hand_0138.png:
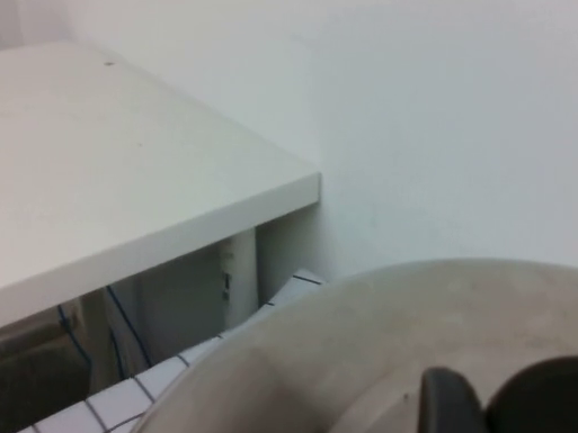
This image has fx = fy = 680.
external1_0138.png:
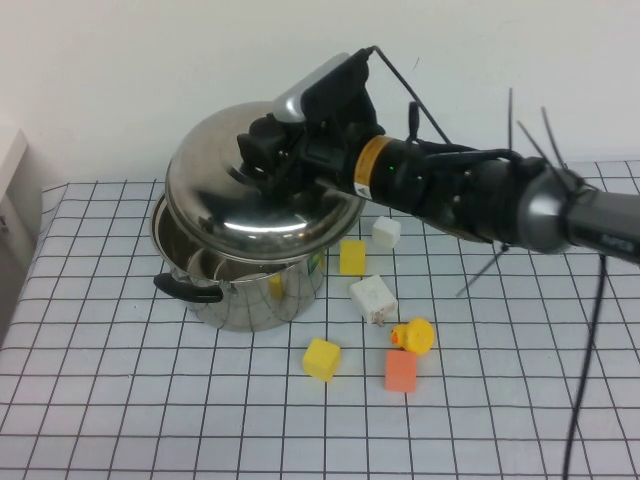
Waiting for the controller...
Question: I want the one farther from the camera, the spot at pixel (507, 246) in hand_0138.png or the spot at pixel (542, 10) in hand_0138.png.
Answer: spot at pixel (507, 246) in hand_0138.png

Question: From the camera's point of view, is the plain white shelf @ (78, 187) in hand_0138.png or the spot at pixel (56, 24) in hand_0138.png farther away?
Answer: spot at pixel (56, 24) in hand_0138.png

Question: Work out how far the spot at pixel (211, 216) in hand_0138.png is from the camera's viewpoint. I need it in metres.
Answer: 0.591

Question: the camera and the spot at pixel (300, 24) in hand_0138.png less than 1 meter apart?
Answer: yes

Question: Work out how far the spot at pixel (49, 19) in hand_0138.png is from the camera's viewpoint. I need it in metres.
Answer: 1.079

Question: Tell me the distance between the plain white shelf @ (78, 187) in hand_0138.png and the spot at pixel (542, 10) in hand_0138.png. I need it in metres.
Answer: 0.413

